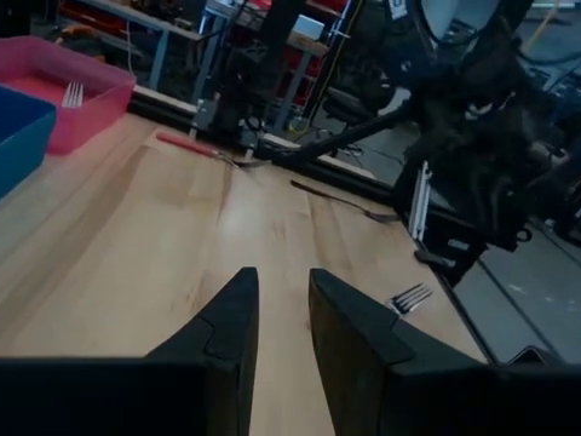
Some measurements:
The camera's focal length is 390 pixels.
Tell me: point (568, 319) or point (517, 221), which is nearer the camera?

point (517, 221)

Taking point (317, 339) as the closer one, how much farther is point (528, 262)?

about 343.4 cm

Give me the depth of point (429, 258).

about 62.2 cm

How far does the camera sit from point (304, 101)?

about 352.4 cm

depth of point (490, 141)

about 49.4 cm

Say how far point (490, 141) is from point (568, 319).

about 296.0 cm

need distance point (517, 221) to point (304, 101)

about 292.5 cm

